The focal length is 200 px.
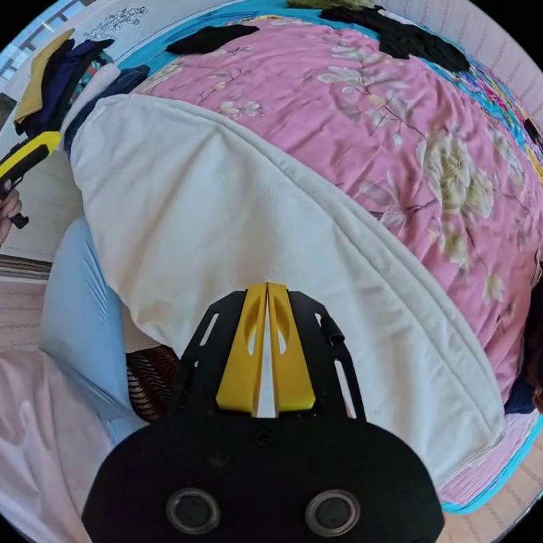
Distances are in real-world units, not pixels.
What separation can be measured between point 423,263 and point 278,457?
0.280m

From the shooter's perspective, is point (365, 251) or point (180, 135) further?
point (180, 135)

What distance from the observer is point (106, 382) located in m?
0.269

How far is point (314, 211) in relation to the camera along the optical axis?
22.0 cm

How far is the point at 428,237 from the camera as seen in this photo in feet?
0.724

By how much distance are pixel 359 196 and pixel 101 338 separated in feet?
1.776

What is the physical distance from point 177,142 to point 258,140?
0.135m

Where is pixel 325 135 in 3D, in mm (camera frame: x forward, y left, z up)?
(264, -86, 215)

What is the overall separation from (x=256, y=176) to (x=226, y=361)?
0.227 metres

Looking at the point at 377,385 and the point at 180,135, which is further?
the point at 180,135

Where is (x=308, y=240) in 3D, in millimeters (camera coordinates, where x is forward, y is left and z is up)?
(218, -42, 35)

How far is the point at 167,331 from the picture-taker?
22.6cm

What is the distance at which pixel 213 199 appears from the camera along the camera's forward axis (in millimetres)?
236

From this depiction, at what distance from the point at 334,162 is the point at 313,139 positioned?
5.3 cm

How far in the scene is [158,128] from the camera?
0.257 meters

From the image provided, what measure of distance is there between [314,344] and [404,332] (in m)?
0.211

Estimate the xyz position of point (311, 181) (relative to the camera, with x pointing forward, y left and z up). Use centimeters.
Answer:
(22.4, -5.0, 10.9)

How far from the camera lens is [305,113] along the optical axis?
27.0 cm

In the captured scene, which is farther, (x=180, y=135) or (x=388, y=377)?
(x=180, y=135)

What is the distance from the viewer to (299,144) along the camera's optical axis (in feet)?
0.862

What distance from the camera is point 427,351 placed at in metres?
0.205
